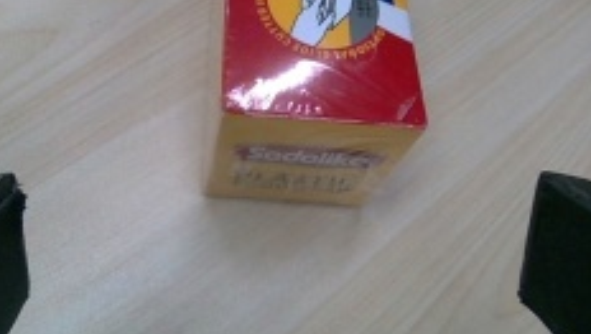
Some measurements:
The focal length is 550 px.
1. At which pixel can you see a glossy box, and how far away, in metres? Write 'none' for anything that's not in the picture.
322,85, 0.142 m
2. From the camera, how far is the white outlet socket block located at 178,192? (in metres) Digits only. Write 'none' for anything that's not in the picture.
none
